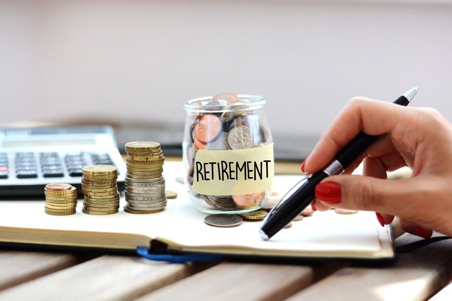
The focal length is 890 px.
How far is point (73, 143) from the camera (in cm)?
71.2
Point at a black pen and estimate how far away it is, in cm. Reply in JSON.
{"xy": [309, 182], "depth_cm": 51.9}
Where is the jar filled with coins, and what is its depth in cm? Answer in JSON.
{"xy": [228, 153], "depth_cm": 54.7}
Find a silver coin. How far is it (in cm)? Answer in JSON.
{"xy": [146, 202], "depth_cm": 56.3}
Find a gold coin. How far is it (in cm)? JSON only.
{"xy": [141, 211], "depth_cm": 56.2}
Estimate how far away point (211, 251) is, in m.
0.493
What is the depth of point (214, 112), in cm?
55.9
